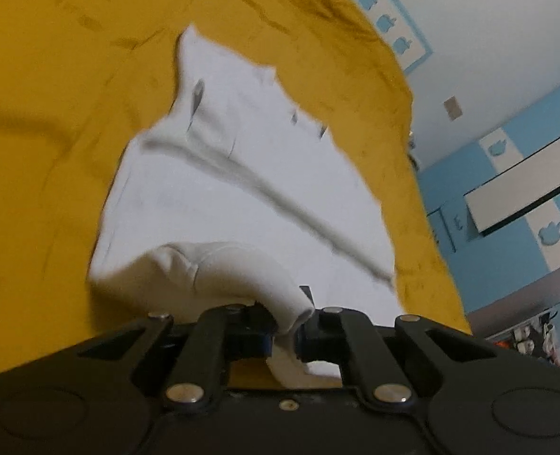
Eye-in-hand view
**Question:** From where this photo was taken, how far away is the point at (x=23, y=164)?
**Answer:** around 17cm

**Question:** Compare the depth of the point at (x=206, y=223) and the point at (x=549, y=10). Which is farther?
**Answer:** the point at (x=549, y=10)

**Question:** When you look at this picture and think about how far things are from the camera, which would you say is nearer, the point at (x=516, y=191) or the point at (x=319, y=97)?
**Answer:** the point at (x=319, y=97)

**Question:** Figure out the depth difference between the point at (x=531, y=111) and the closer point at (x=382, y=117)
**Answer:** around 52cm

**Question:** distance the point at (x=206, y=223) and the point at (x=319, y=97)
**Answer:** around 60cm

